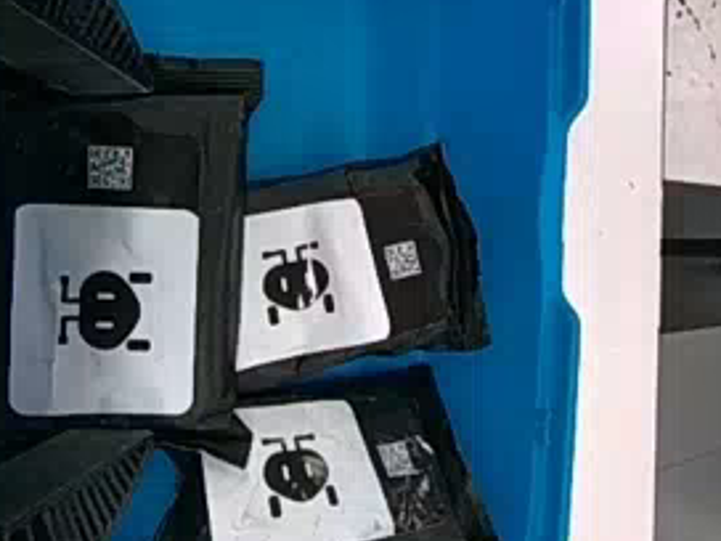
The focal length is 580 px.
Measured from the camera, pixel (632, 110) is 37.2 centimeters away.
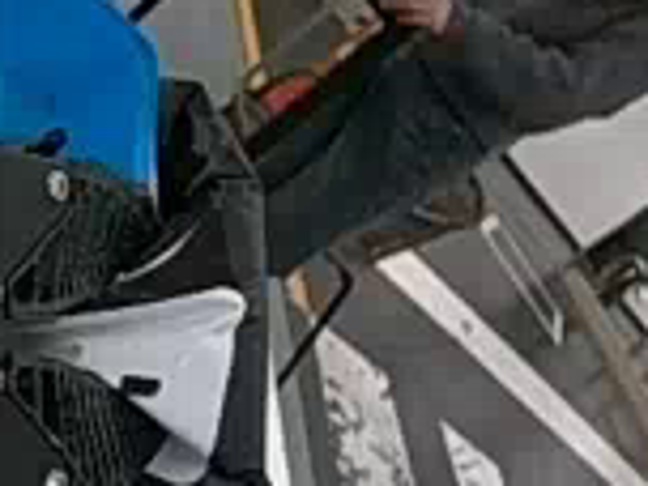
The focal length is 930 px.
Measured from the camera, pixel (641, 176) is 666.4 centimeters away.
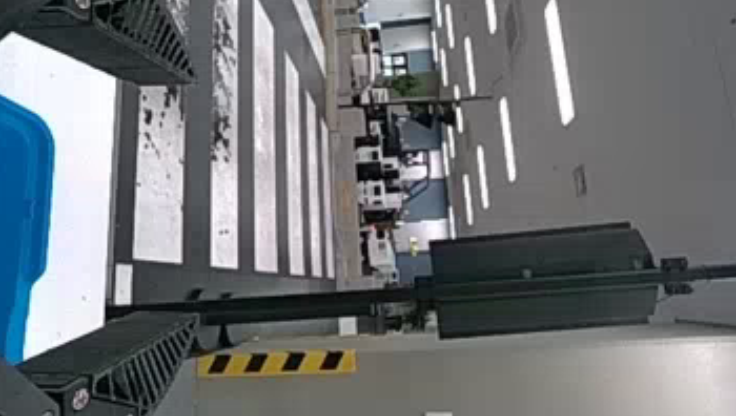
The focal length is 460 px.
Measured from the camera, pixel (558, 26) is 413.6 centimeters away.
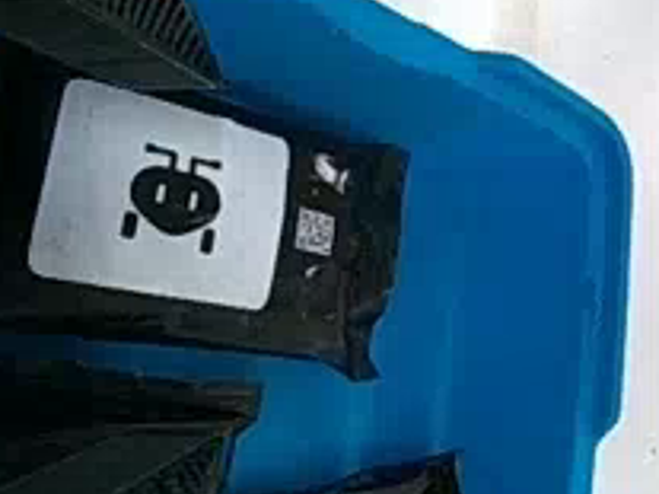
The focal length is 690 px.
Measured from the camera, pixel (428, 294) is 28.9 centimeters away.
